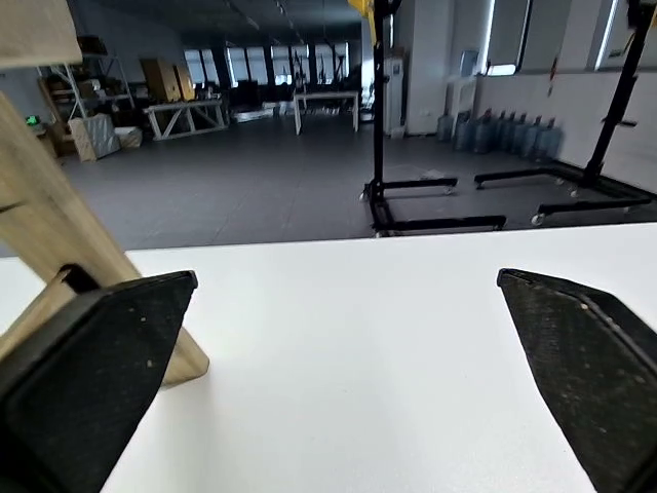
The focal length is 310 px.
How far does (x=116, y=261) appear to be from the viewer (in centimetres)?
15.8

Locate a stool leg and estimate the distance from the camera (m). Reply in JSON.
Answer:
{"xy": [72, 257], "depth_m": 0.146}

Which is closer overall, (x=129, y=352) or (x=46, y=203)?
(x=129, y=352)

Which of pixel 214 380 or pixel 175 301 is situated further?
pixel 214 380

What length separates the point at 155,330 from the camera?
0.08 meters

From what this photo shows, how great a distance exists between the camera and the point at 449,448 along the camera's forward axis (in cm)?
18.7

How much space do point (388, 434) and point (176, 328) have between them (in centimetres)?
16.0

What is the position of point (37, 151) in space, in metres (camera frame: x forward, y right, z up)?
(0.125, -0.123, 0.045)

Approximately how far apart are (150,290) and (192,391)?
18.5 cm

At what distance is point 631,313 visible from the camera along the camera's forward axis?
61 millimetres

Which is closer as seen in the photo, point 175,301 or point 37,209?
point 175,301

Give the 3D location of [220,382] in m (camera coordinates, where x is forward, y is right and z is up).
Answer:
(0.236, -0.089, -0.091)

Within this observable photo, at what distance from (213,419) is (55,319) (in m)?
0.18

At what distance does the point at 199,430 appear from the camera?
0.663ft

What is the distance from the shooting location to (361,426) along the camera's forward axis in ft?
0.66

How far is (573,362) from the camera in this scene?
0.07 metres

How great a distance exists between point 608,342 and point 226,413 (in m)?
0.22

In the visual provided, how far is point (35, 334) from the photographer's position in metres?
0.06
